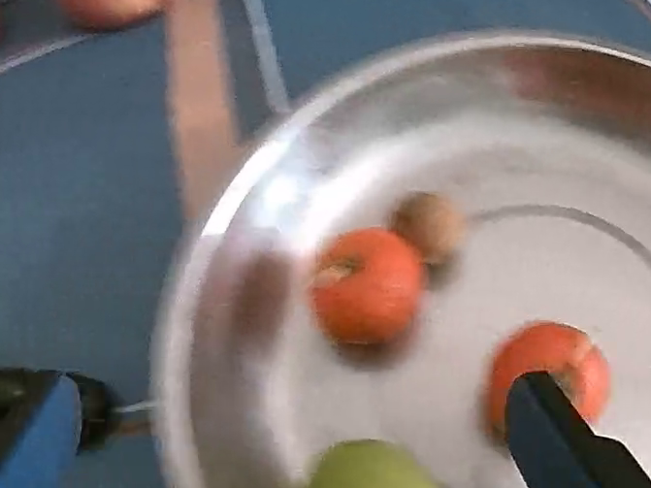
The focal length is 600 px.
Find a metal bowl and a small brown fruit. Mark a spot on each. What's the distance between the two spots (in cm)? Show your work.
Metal bowl: at (622, 195), depth ≈ 20.1 cm
Small brown fruit: at (428, 221), depth ≈ 19.2 cm
Offset in the image plane ≈ 8.1 cm
Depth offset = 20.1 - 19.2 = 0.9 cm
Distance = √(offset in the image plane² + depth offset²) = √(8.1² + 0.9²) = 8.1 cm
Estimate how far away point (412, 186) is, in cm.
22.3
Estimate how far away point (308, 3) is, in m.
0.294
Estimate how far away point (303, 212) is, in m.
0.214
